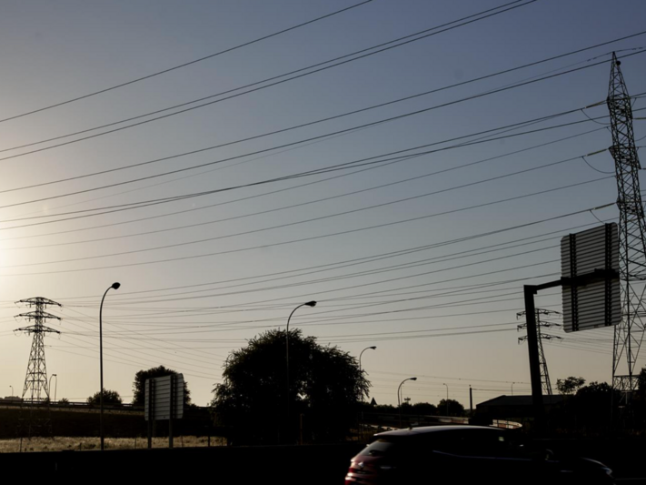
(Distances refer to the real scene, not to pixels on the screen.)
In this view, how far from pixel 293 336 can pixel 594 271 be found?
5218 cm

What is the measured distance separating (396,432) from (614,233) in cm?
1103

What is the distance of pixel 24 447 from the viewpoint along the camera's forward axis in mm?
56707

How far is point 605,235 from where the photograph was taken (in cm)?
2056

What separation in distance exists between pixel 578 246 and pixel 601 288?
1.53 m

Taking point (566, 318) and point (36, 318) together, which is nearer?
point (566, 318)

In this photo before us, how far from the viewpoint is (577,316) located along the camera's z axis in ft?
69.0

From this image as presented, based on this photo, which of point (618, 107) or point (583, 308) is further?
point (618, 107)

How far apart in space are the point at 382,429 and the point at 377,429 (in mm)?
1666

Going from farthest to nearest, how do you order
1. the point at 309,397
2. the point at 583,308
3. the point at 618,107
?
the point at 309,397
the point at 618,107
the point at 583,308

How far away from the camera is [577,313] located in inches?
828

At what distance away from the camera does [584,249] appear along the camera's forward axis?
68.6 ft

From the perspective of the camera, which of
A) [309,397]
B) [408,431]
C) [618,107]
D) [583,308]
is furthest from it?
[309,397]

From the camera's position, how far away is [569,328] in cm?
2103

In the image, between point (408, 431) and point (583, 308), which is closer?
point (408, 431)

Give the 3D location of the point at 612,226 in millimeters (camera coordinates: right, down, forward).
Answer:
(8154, -461, 20539)

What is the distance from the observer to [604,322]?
2004 centimetres

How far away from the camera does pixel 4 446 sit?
5708cm

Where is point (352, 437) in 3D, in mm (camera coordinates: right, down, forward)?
(2818, 19138, 69852)

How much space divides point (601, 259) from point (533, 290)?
7.27 ft

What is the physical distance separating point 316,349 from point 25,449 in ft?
93.7

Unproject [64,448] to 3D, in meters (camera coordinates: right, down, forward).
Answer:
(-19.69, 15.69, 52.72)

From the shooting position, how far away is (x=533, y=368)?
20307 mm
